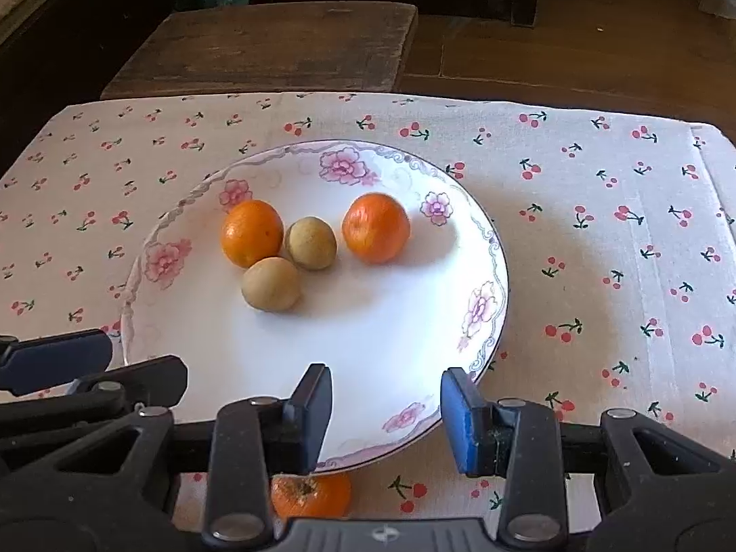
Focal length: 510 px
Q1. Can you tell how far the cherry-print cloth seen at (652, 290) is from the camera in cm?
A1. roughly 24.4cm

Q2. Quick check: width of the orange seen at (250, 228) in cm?
A2. roughly 3.4cm

Q3. From the camera, how far is the orange seen at (250, 228) in cm?
A3. roughly 24.9cm

Q4. Is the dark wooden stool or is the white floral plate the farther one from the camera?
A4. the dark wooden stool

